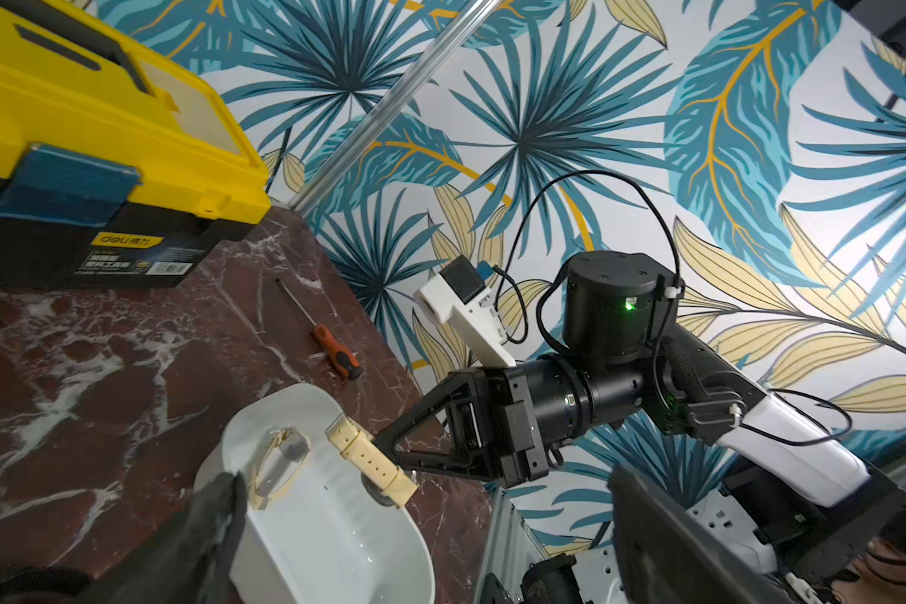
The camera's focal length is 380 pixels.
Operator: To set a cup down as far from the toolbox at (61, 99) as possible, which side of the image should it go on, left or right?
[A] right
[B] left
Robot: [A] right
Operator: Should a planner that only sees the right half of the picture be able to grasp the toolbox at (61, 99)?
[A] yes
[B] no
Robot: [B] no
